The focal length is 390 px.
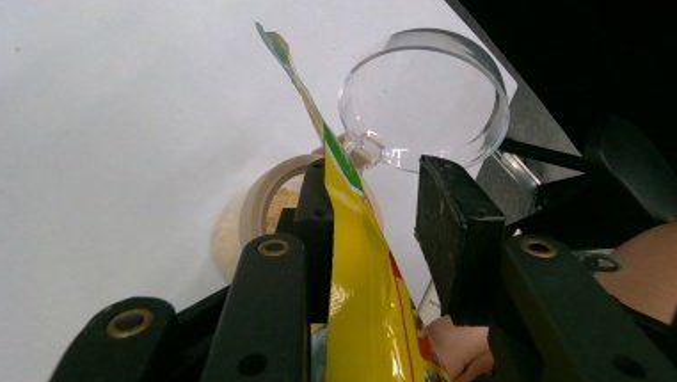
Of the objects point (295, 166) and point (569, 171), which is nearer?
point (295, 166)

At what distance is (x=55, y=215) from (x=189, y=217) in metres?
0.074

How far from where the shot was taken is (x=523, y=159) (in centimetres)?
144.0

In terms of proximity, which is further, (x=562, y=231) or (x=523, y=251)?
(x=562, y=231)

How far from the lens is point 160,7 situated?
0.281 meters

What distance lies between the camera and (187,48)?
28.5 cm

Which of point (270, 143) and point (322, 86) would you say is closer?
point (270, 143)

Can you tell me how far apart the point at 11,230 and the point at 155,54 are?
0.142m

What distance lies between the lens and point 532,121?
1.498 meters

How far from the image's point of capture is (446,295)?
86mm

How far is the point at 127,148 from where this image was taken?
253mm

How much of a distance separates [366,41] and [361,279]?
334 mm

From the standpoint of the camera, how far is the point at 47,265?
0.726 feet

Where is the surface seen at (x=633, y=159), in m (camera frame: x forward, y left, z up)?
(0.368, -0.287, 0.031)

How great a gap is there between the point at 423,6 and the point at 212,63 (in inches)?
9.85

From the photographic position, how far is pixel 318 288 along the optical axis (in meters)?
0.085

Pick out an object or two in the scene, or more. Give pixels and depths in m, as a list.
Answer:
- small round jar [263,210]: 0.193 m

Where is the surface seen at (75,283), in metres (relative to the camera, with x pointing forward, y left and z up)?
(0.226, 0.153, -0.054)
